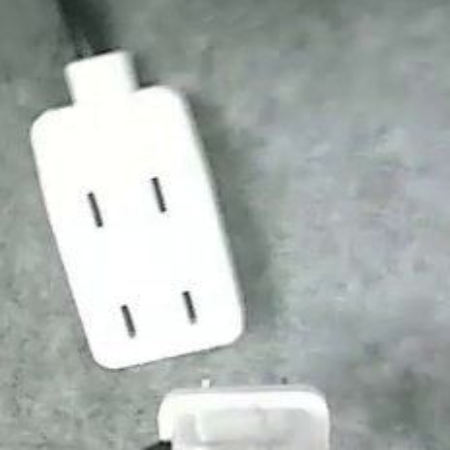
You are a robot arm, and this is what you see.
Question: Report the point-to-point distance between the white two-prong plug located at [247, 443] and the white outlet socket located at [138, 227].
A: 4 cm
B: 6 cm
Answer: B

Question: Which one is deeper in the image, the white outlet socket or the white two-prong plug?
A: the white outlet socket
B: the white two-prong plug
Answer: A

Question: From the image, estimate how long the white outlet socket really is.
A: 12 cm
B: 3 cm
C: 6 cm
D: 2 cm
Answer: C

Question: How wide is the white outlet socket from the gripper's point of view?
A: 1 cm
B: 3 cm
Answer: B

